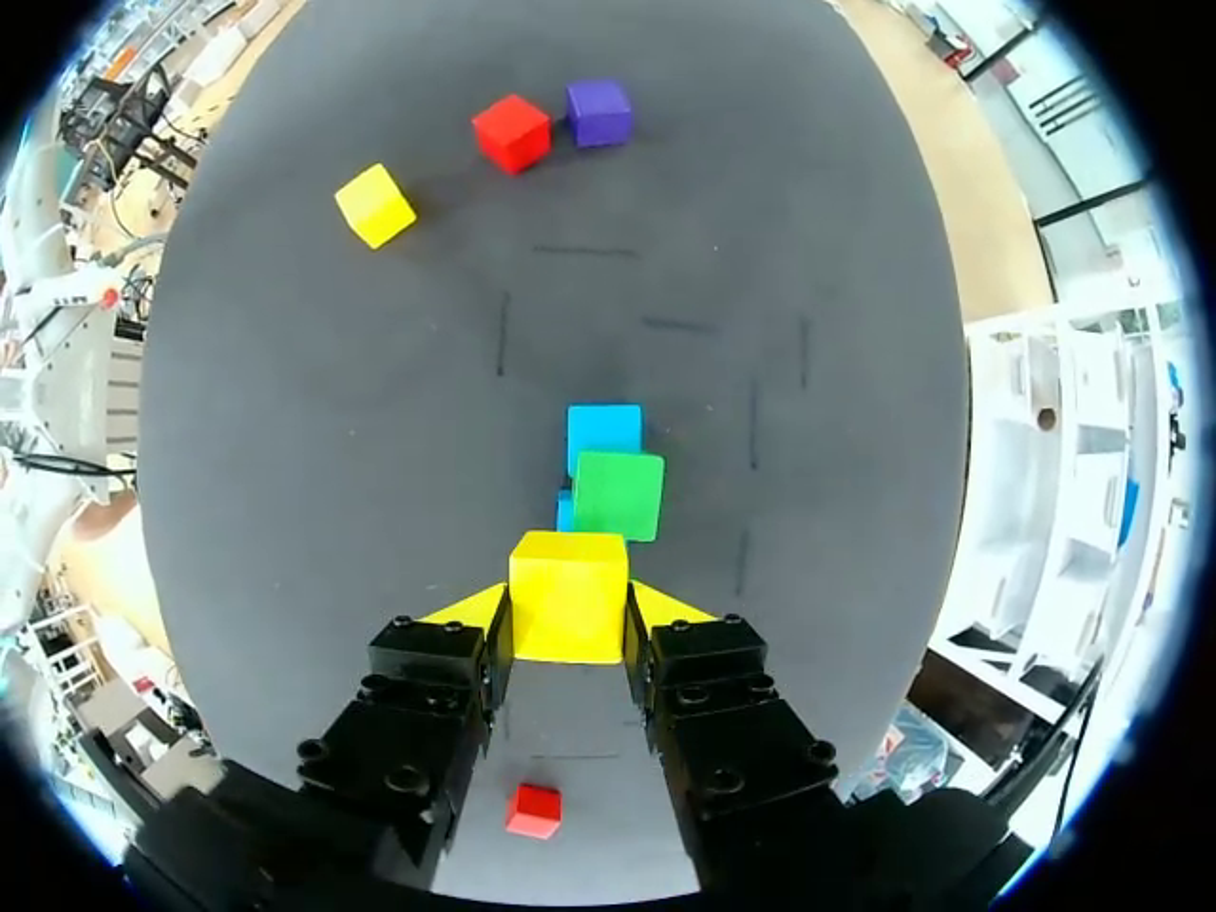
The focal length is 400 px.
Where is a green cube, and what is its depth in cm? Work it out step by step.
Pixel: (618, 485)
Edges: (575, 493), (660, 499)
Apparent span = sqrt((660 - 575)^2 + (499 - 493)^2) = 85 px
True span: about 2.9 cm
Distance from the camera = focal length * true span / apparent span = 400 * 2.9 / 85 = 13.6 cm
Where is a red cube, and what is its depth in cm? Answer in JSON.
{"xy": [513, 128], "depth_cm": 15.6}
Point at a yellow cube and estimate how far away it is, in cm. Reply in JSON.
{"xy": [373, 204], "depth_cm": 15.4}
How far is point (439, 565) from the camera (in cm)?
19.2
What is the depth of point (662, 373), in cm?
19.3
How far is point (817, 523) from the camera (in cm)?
20.0
